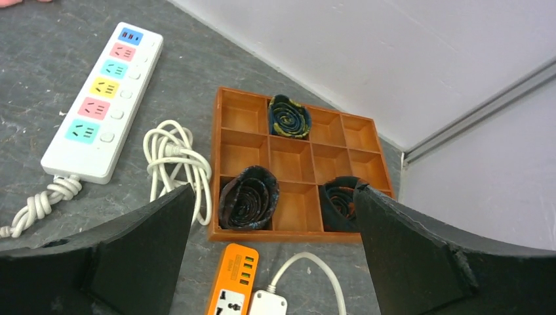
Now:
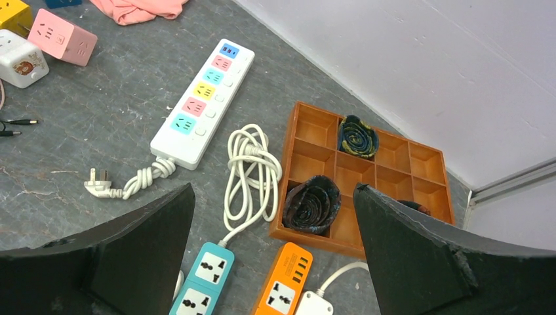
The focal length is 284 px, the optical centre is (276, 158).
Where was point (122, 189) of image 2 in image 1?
[10, 226]
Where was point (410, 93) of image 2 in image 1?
[335, 64]
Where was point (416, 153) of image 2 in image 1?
[349, 124]
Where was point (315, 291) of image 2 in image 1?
[266, 289]
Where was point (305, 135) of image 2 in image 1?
[234, 122]
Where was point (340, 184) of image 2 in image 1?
[278, 168]
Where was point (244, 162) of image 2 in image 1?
[166, 164]
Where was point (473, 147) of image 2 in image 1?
[400, 111]
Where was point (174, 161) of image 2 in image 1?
[78, 177]
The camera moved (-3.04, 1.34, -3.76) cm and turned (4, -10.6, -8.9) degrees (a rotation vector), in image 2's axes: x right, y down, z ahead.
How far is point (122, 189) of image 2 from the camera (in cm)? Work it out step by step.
Match in image 1: (10, 226)
Lens distortion: small
Without the rotation = (10, 226) rotated by (-4, 10.6, 8.9) degrees = (85, 203)
Shift in x = 85 - 122 = -37 px
Pixels from centre = 85 - 276 = -191 px
Depth = (focal length * move right - pixels from centre * move ahead) / shift = (284 * (-3.04) - (-191) * (-3.76)) / (-37) = (-863.36 - 718.16) / (-37) = -1581.52 / (-37) = 42.7 cm
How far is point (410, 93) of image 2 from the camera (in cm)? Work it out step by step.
Match in image 1: (335, 64)
Lens distortion: small
Without the rotation = (335, 64) rotated by (-4, 10.6, 8.9) degrees = (404, 95)
Shift in x = 404 - 410 = -6 px, too small to triangulate
Estimated depth: about 63.2 cm
